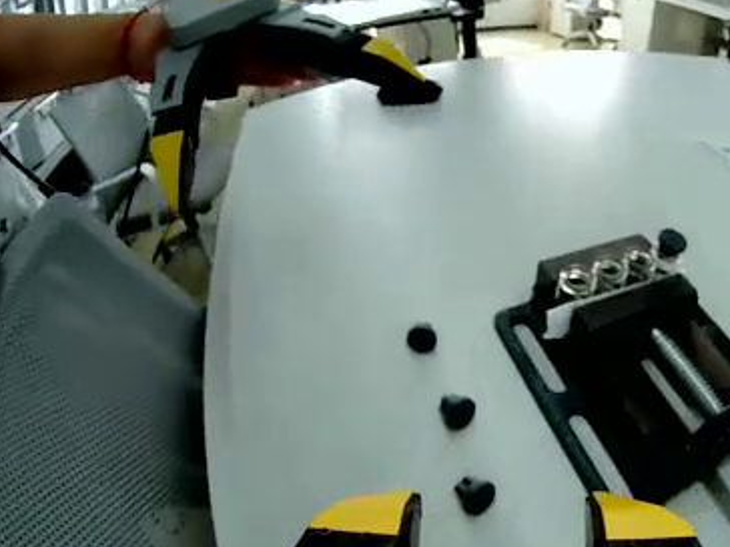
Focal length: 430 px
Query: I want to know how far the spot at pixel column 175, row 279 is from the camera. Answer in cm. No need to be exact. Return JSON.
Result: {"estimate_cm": 165}
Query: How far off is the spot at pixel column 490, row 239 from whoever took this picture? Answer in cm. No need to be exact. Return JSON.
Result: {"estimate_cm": 32}
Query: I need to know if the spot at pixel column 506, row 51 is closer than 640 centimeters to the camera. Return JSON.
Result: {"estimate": true}
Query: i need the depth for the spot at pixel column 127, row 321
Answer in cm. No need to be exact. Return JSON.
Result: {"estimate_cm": 28}
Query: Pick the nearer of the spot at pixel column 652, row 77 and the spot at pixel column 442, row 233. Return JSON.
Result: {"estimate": "spot at pixel column 442, row 233"}
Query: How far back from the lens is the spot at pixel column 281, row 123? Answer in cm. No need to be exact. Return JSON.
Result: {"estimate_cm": 62}
